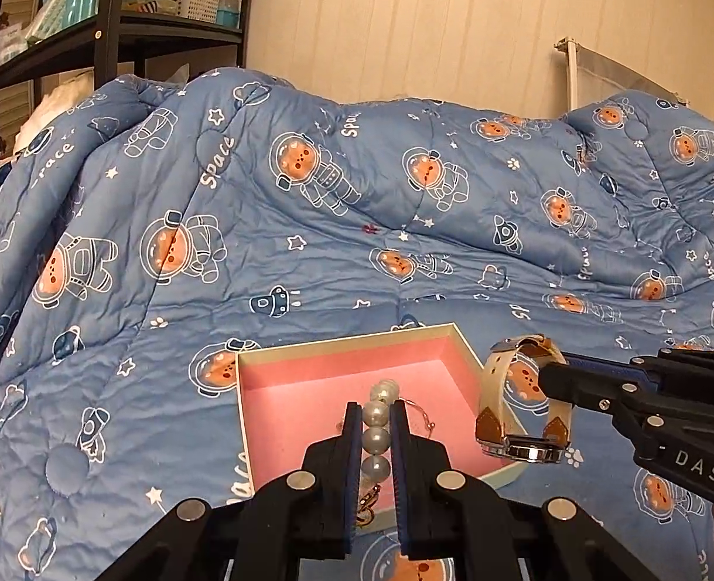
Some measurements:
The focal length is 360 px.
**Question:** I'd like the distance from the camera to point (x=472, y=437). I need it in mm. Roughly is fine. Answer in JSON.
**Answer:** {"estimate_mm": 279}

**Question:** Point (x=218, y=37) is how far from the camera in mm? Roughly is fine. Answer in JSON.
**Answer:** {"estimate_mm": 859}

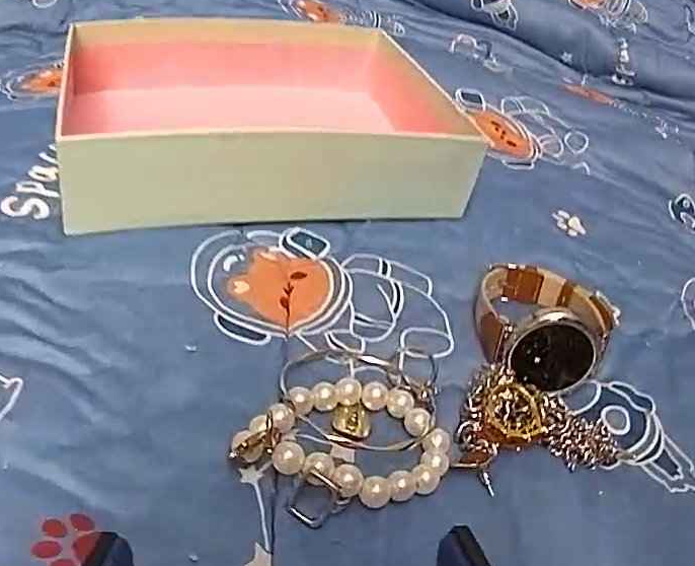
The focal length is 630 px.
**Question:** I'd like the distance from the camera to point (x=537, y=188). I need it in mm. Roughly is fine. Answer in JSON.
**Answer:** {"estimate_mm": 363}

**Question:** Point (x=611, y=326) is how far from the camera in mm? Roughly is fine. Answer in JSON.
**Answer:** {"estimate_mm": 252}

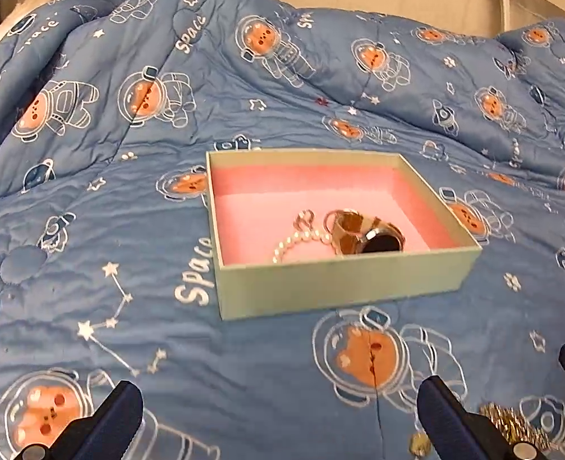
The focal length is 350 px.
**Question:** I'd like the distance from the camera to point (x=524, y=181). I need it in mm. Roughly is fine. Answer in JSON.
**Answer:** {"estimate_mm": 488}

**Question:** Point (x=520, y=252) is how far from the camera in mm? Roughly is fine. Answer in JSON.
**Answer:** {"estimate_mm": 313}

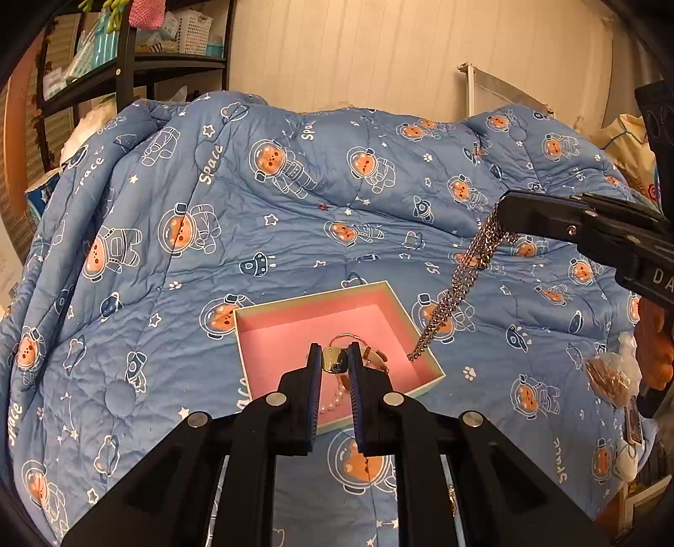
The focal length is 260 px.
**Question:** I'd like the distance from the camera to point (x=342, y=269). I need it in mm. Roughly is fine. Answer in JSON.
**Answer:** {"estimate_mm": 402}

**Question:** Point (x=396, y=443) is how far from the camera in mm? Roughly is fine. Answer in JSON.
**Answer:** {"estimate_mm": 65}

